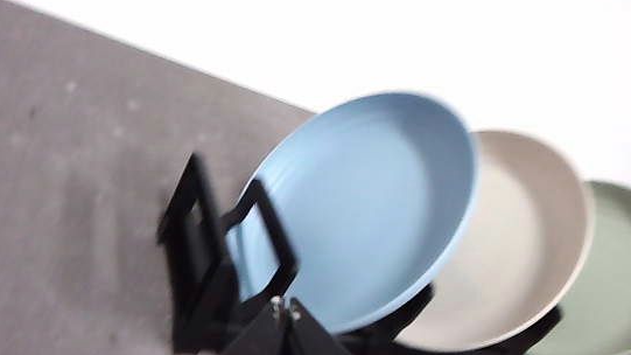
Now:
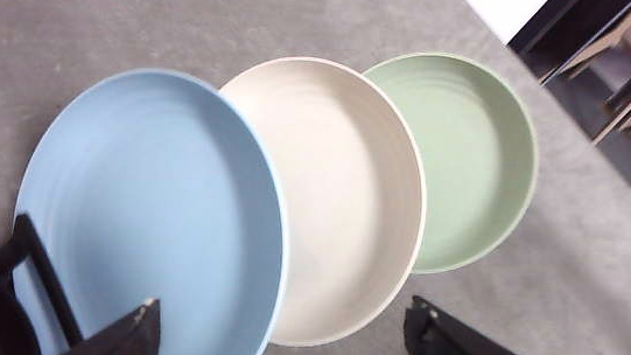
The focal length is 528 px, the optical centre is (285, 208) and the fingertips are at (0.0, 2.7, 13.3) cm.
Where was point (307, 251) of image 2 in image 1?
[467, 279]
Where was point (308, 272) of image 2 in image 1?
[465, 299]
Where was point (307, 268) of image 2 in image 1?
[465, 295]
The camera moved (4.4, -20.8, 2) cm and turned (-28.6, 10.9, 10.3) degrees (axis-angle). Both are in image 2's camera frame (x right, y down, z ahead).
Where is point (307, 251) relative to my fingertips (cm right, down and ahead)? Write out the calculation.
In image 1: (467, 279)
Lens distortion: small
Without the rotation = (467, 279) rotated by (28.6, -10.9, -10.3) degrees = (353, -17)
Disparity in y = -17 - 251 = -268 px
Pixels from centre = -17 - 208 = -225 px
Depth = (focal length * move down - pixels from centre * move ahead) / disparity = (528 * (-20.8) - (-225) * 2) / (-268) = (-10982.4 - (-450)) / (-268) = -10532.4 / (-268) = 39.3 cm
Right of the camera = (x - centre x) * depth / focal length = (307 - 285) * 39.3 / 528 = 1.6 cm
Down from the camera = (y - centre y) * depth / focal length = (251 - 208) * 39.3 / 528 = 3.2 cm
Offset = (right, down, depth) - fingertips = (1.6, 3.2, 39.3) - (0.0, 2.7, 13.3) = (1.6, 0.5, 26.0) cm
If I closed now, would that point be between the fingertips? no
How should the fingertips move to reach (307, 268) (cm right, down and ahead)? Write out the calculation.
In image 1: (465, 295)
Lens distortion: small
Without the rotation = (465, 295) rotated by (28.6, -10.9, -10.3) degrees = (352, 1)
Disparity in y = 1 - 268 = -267 px
Pixels from centre = 1 - 208 = -207 px
Depth = (focal length * move down - pixels from centre * move ahead) / disparity = (528 * (-20.8) - (-207) * 2) / (-267) = (-10982.4 - (-414)) / (-267) = -10568.4 / (-267) = 39.6 cm
Right of the camera = (x - centre x) * depth / focal length = (307 - 285) * 39.6 / 528 = 1.7 cm
Down from the camera = (y - centre y) * depth / focal length = (268 - 208) * 39.6 / 528 = 4.5 cm
Offset = (right, down, depth) - fingertips = (1.7, 4.5, 39.6) - (0.0, 2.7, 13.3) = (1.7, 1.8, 26.3) cm
If I closed now, would that point be between the fingertips? no
